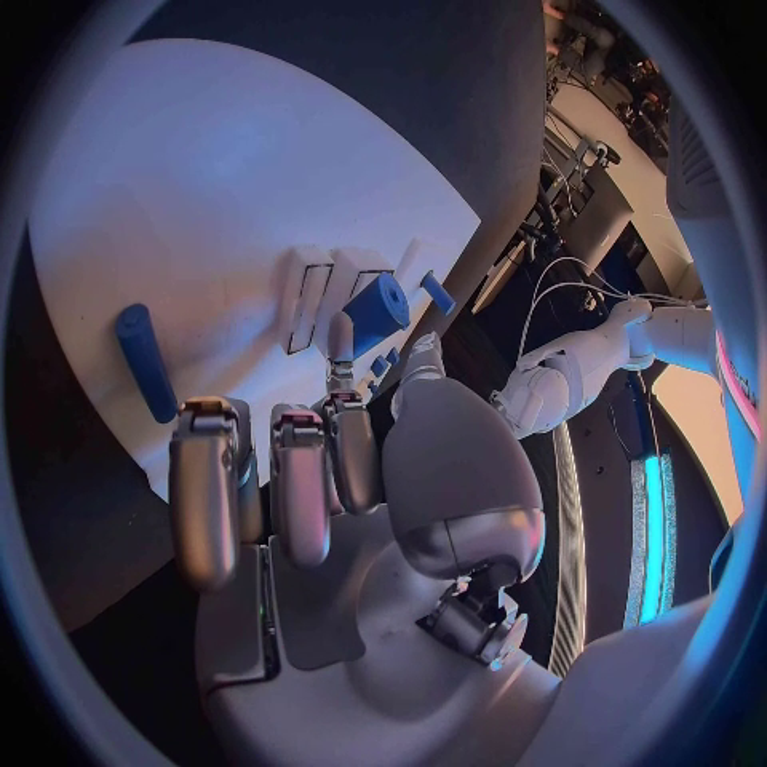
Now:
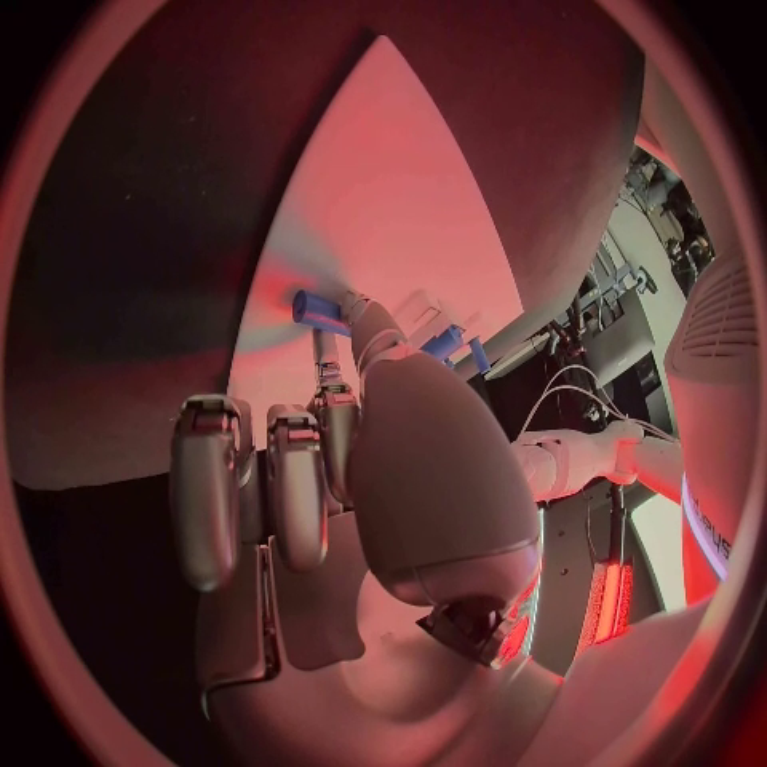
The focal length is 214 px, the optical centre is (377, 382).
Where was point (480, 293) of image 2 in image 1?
[401, 215]
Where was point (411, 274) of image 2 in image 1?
[256, 239]
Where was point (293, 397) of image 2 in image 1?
hidden
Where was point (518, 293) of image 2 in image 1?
[463, 199]
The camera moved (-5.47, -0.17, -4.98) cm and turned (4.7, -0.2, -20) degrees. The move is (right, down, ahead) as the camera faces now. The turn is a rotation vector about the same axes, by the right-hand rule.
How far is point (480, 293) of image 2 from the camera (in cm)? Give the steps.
In image 1: (401, 215)
Lens distortion: too large to triangulate
Depth ≈ 19.1 cm
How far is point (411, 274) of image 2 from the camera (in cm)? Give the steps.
In image 1: (256, 239)
Lens distortion: too large to triangulate
Depth ≈ 13.0 cm
